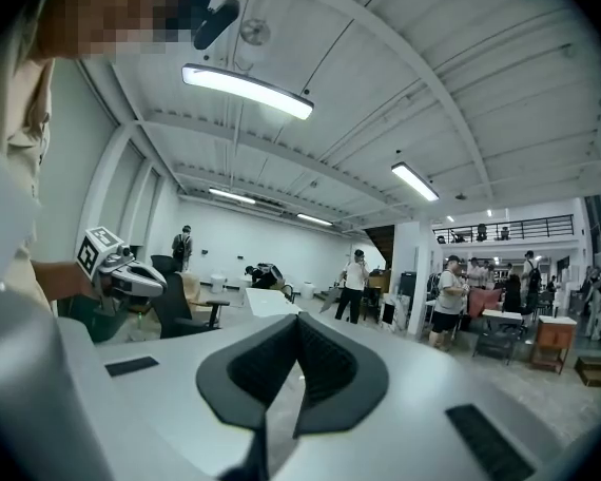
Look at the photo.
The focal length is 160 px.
- 3D dist point 312,238 to point 310,135: 4.07 m
- point 432,313 distance from lens: 2.64 m
- measured depth of point 398,210: 3.23 m
- greater camera distance (point 310,135, point 309,304): point 309,304
- point 312,238 range from camera: 5.70 m
- closest to lens, point 361,315 or point 341,174: point 341,174
